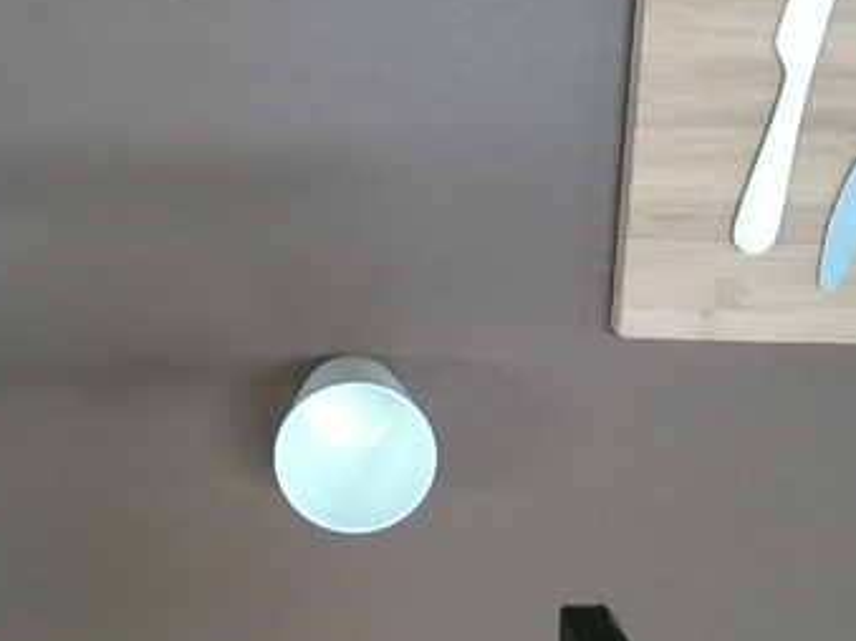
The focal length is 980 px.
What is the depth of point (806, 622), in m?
0.57
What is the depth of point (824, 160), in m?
0.51
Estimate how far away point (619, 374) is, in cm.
54.4
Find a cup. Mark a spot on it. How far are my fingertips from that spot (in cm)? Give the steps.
Where the fingertips would meet: pixel (272, 624), depth ≈ 16.4 cm
Cup: pixel (357, 447), depth ≈ 53.4 cm
Forward = object depth − fingertip depth = 53.4 − 16.4 = 37.0 cm
Right of the fingertips ≈ 2.2 cm
Down from the fingertips ≈ 3.8 cm
Distance = √(forward² + right² + down²) = √(37.0² + 2.2² + 3.8²) = 37.3 cm
